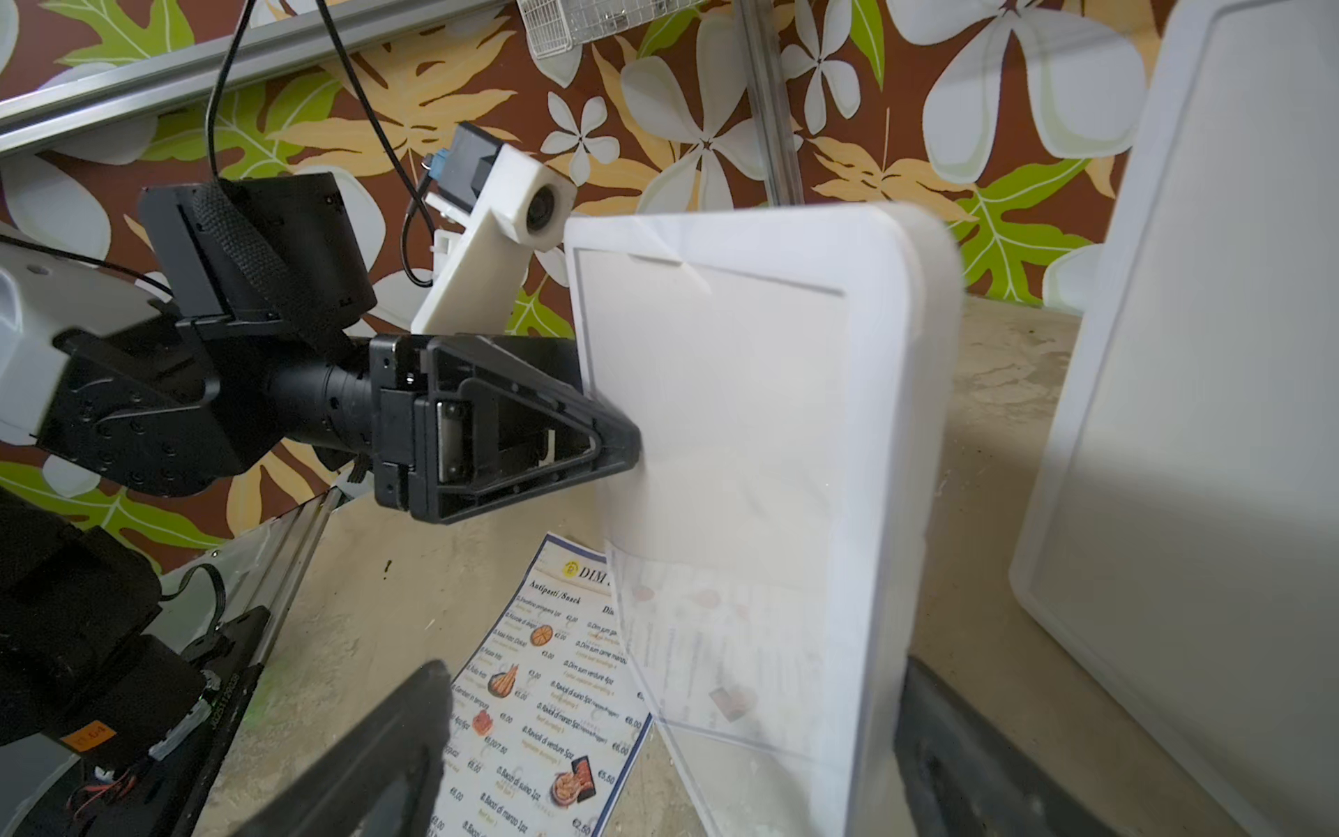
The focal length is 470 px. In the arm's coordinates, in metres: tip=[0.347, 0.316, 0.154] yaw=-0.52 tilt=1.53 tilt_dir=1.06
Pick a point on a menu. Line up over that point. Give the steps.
Menu: at (535, 689)
Going straight down, the gripper lands: below the image
Error right in the image ≈ -0.126 m
Error up in the image ≈ 0.112 m
Image right, in the arm's axes = (cos(yaw), sin(yaw)) = (cos(-0.52), sin(-0.52)) = (0.868, -0.497)
Image up, in the arm's axes = (-sin(yaw), cos(yaw)) = (0.497, 0.868)
Move = error right · image right + error up · image up = -0.126 · (0.868, -0.497) + 0.112 · (0.497, 0.868) = (-0.054, 0.160) m
New position = tip + move = (0.347, 0.316) + (-0.054, 0.160) = (0.293, 0.476) m
Distance to move = √((-0.054)² + 0.160²) = 0.169 m
Lined up before the move (within 0.02 m)? 0.169 ≥ 0.02, so no
